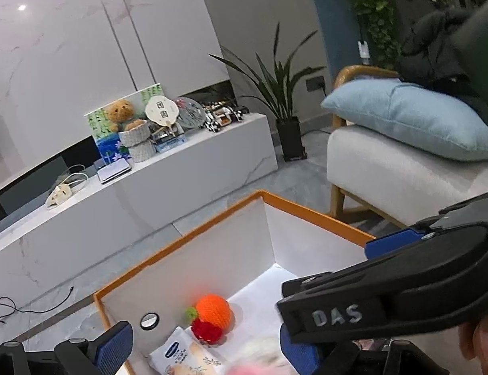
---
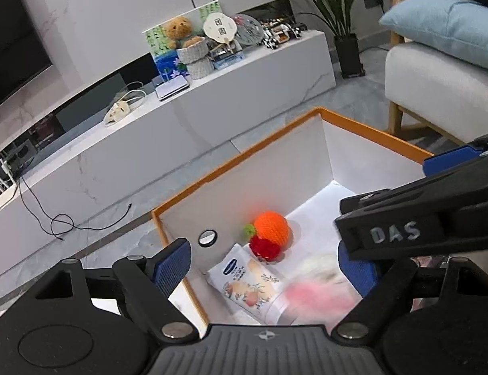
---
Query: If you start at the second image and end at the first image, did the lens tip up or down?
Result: Up.
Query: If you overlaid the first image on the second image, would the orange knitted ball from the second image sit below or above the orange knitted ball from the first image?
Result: Above.
